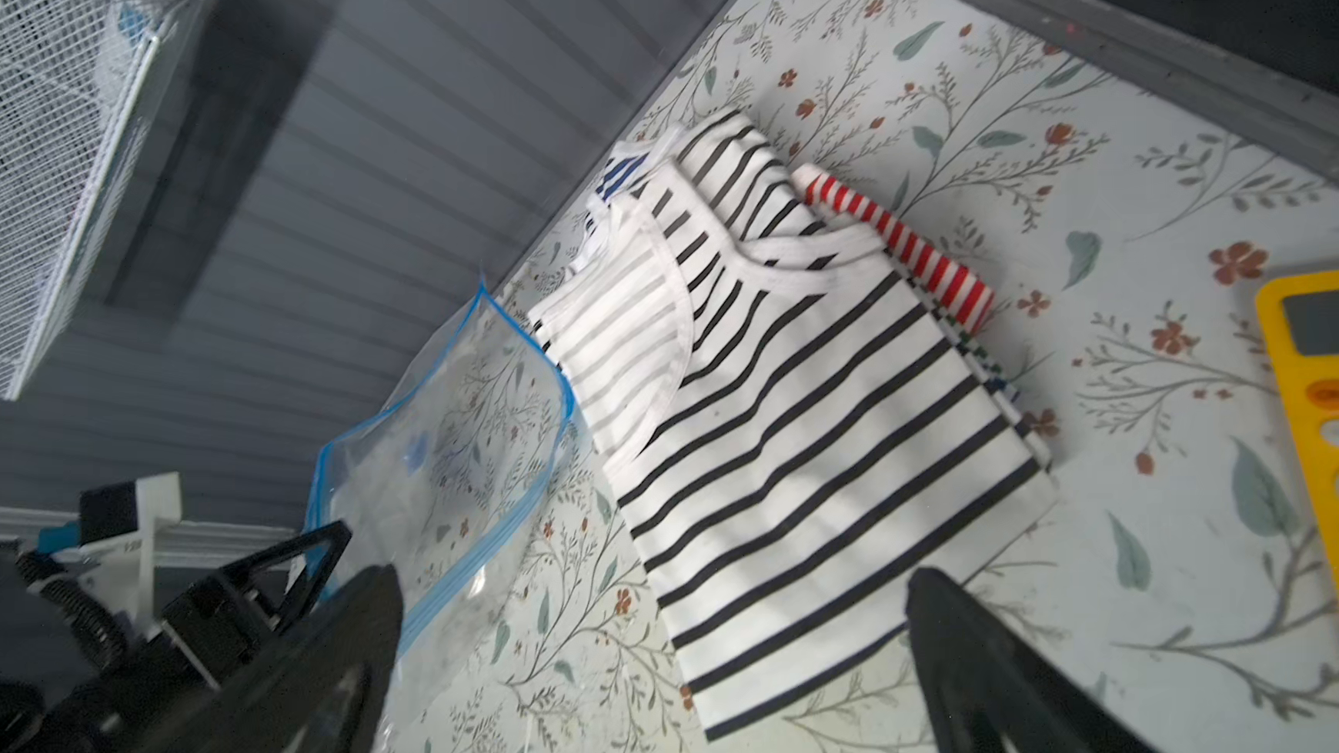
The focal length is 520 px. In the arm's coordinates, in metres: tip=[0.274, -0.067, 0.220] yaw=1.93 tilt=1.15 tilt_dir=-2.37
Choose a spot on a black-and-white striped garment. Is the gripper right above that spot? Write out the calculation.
Black-and-white striped garment: at (835, 463)
Where the gripper would land: (975, 618)
Error right in the picture ≈ -0.027 m
Error up in the picture ≈ 0.057 m
Picture right, in the arm's axes = (cos(yaw), sin(yaw)) = (cos(1.93), sin(1.93)) = (-0.352, 0.936)
Picture up, in the arm's axes = (-sin(yaw), cos(yaw)) = (-0.936, -0.352)
Move = error right × picture right + error up × picture up = -0.027 × (-0.352, 0.936) + 0.057 × (-0.936, -0.352) = (-0.044, -0.045) m
Goal = tip + move = (0.274, -0.067) + (-0.044, -0.045) = (0.230, -0.112) m
Distance to move = √((-0.044)² + (-0.045)²) = 0.063 m
Lined up (within 0.02 m)? 0.063 ≥ 0.02, so no
